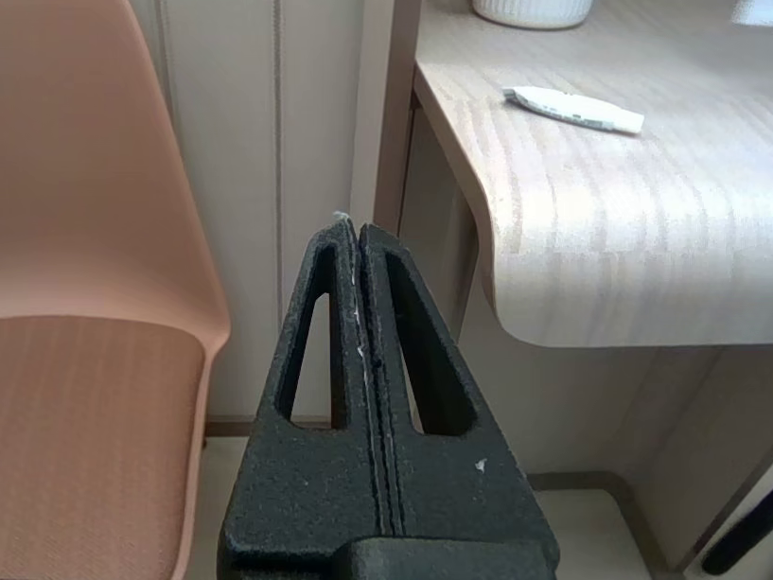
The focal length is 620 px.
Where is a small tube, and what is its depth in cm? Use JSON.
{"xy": [574, 110], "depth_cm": 33.0}
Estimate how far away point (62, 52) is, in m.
0.548
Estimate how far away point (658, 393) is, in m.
0.766
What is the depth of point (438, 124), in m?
0.343
